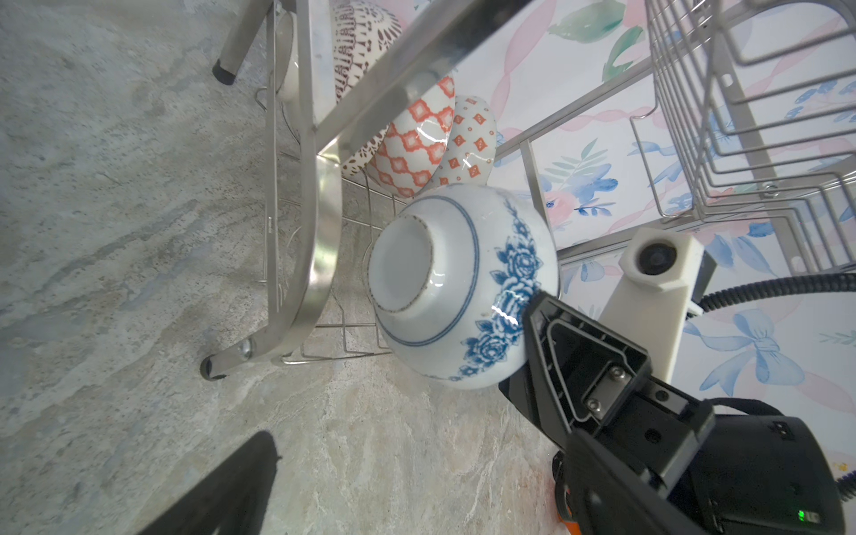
| the rack leg at pixel (233,47) left/right from fingers | left by 6 inches |
| gripper advance to level with the rack leg at pixel (233,47) | 9 inches |
